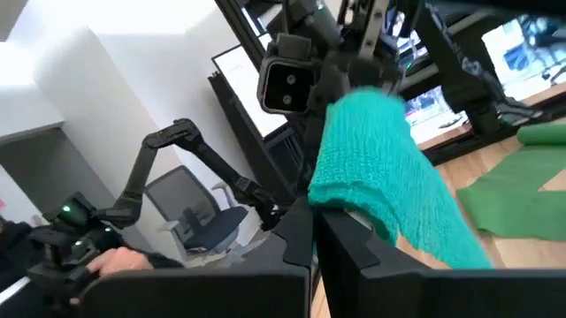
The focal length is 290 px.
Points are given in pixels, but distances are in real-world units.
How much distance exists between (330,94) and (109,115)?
2.831 m

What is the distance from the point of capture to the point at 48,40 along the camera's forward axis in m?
2.391

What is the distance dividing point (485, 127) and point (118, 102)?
8.703 feet

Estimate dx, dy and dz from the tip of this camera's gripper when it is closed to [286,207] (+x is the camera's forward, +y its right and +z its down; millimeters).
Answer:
(767, -15, 128)

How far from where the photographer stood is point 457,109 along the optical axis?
0.595 m

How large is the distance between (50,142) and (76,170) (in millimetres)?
340

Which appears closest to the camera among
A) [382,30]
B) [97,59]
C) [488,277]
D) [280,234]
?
[488,277]

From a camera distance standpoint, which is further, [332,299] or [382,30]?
[382,30]

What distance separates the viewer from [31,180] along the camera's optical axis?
2508mm

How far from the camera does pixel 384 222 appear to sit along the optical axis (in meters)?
0.096

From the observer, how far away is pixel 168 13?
2.712 meters

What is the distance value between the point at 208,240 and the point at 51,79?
2.034 m

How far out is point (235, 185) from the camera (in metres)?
0.843

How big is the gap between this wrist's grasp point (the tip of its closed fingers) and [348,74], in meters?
0.138

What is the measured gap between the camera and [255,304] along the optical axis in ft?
0.119

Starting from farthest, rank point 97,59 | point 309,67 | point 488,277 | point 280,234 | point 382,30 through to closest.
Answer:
1. point 97,59
2. point 309,67
3. point 382,30
4. point 280,234
5. point 488,277

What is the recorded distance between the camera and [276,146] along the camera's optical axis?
2.901 m

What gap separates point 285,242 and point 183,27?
3167 mm

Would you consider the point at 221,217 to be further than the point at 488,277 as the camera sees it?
Yes

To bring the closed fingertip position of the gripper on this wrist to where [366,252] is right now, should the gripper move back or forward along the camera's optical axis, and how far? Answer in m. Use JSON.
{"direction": "back", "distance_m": 0.044}

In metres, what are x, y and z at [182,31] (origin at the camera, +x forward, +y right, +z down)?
(2.767, -1.028, -1.246)

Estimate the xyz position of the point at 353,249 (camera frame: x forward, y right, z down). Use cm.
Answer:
(6.7, 1.5, 2.1)

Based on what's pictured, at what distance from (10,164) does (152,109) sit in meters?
1.327

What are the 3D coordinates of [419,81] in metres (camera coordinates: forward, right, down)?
(0.908, 0.418, -0.247)

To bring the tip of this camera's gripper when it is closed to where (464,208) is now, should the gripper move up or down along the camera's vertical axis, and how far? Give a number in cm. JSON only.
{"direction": "down", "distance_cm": 6.0}

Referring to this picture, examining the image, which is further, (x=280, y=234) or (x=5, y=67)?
(x=5, y=67)

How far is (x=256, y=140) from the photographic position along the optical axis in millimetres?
2827
